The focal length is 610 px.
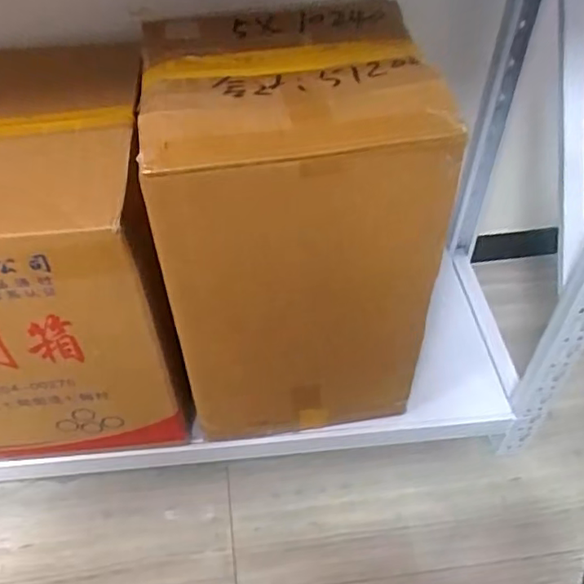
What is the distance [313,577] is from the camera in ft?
3.122

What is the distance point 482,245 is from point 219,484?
752 millimetres

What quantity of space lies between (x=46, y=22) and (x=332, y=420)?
0.682 m

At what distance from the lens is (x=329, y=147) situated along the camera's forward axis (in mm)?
568

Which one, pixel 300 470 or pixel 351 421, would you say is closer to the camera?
pixel 351 421

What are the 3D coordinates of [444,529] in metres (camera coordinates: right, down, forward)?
(0.245, 0.384, 1.004)

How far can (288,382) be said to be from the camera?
86.2cm

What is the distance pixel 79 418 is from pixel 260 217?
1.384 feet

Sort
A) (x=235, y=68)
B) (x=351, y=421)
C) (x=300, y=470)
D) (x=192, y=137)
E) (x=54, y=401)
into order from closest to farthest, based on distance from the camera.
(x=192, y=137)
(x=235, y=68)
(x=54, y=401)
(x=351, y=421)
(x=300, y=470)

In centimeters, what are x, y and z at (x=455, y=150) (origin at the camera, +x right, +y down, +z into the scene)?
(15.6, -13.5, 59.0)

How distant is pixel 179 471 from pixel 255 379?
0.301 meters

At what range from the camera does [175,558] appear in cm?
97.2

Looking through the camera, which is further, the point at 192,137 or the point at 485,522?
the point at 485,522

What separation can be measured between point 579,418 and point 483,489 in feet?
0.747

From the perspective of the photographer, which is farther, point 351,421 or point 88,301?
point 351,421

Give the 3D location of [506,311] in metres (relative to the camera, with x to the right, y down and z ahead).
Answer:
(0.463, 0.041, 1.343)

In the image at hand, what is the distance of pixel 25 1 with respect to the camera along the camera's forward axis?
0.723m

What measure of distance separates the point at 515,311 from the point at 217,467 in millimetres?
722

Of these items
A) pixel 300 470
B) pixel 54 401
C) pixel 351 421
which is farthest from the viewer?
pixel 300 470

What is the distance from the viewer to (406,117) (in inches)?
22.76

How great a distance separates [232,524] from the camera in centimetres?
103.8

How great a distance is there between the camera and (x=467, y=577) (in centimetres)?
95.0

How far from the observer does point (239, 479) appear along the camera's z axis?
105.6cm
